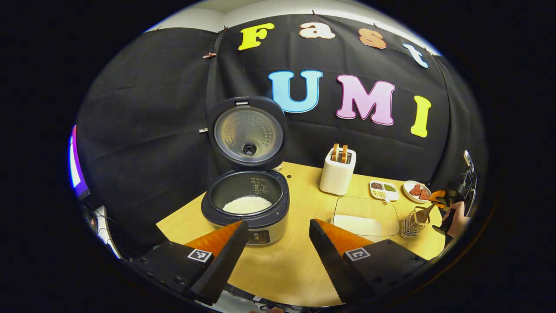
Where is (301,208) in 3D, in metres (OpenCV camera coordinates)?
(0.082, 0.209, 0.479)

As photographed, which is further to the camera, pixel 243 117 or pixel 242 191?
pixel 242 191

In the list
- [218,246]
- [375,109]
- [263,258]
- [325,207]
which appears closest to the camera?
[218,246]

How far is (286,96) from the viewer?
2.461ft

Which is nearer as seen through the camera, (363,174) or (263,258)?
(263,258)

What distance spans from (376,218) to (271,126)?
0.493 meters

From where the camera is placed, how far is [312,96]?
69.9 centimetres

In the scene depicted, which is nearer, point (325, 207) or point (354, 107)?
point (325, 207)

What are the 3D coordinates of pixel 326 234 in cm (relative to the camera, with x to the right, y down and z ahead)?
(4.2, 7.7, 10.3)

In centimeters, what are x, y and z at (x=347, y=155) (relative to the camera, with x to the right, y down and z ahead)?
(29.9, -1.7, 56.2)

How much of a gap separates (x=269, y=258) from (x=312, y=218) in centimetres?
22.0

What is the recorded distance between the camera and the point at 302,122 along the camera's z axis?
78.2 cm

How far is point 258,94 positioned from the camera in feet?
2.633

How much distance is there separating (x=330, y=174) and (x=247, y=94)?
0.761 metres

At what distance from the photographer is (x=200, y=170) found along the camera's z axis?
0.916 m

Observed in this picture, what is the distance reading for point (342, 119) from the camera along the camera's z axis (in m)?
0.691

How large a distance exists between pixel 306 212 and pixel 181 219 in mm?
473

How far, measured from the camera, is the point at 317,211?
1.519 feet

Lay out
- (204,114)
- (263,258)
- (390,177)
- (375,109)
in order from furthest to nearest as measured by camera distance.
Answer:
1. (204,114)
2. (390,177)
3. (375,109)
4. (263,258)

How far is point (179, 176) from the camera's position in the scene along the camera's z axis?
2.494 feet

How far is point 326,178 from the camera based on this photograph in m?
0.540

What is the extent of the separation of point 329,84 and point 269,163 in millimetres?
614

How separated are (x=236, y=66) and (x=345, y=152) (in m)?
0.968
